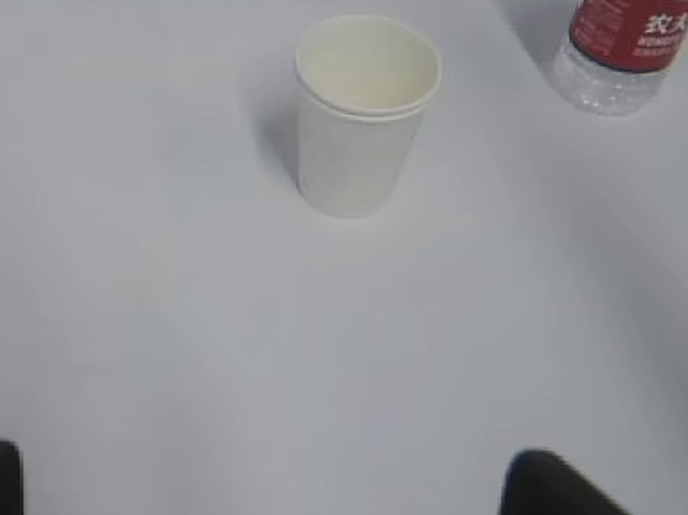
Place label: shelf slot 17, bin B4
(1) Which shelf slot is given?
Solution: Shelf slot 17
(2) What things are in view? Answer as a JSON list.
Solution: ["white paper cup", "clear bottle with red label", "white surface", "black gripper fingers"]
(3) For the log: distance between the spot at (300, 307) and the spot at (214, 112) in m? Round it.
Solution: 0.14
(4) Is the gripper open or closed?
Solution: The gripper is open.
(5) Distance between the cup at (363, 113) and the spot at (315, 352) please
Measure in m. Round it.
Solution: 0.11
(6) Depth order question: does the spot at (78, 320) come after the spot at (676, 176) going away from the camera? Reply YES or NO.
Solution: NO.
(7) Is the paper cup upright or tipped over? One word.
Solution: Upright
